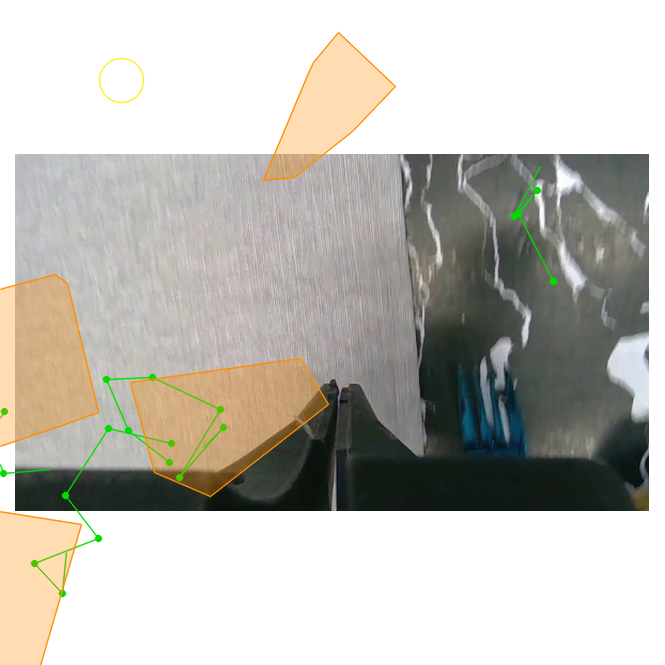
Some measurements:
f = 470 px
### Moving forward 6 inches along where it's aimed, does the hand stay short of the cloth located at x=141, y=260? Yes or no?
No

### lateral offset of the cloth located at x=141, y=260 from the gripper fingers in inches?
3.6 inches to the left

